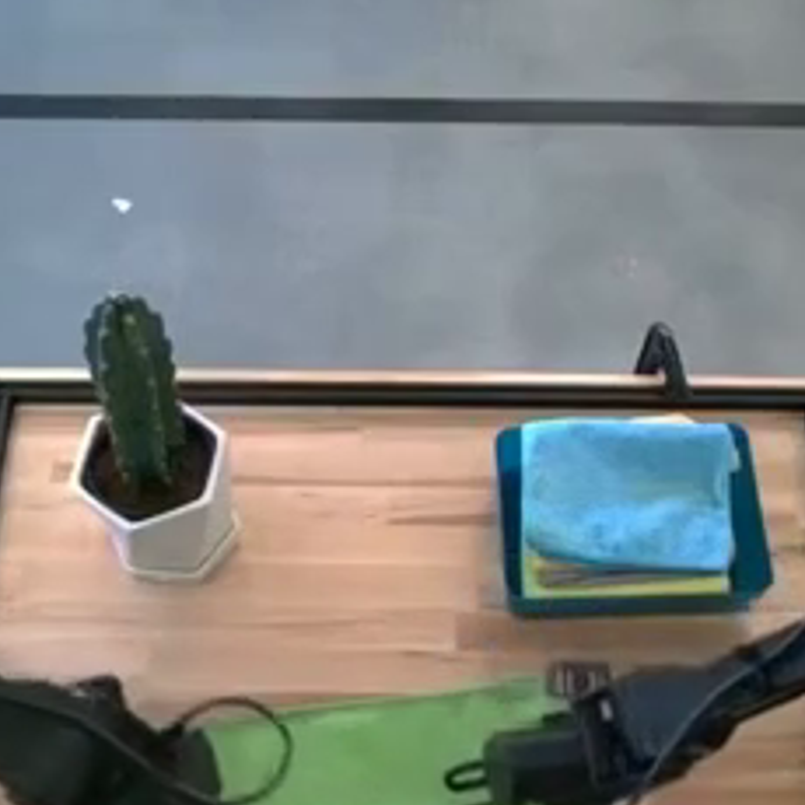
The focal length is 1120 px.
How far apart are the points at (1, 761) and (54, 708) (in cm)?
4.1
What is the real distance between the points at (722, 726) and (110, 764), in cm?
41.0
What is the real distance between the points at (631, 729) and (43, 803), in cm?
39.5
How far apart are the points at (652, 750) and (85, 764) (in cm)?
37.7
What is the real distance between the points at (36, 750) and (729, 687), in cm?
44.2
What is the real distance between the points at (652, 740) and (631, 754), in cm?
1.9
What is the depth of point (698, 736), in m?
0.758
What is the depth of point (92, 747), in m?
0.647
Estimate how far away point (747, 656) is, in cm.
73.8
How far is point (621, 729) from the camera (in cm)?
78.6
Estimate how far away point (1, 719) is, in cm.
64.3
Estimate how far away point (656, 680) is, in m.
0.777
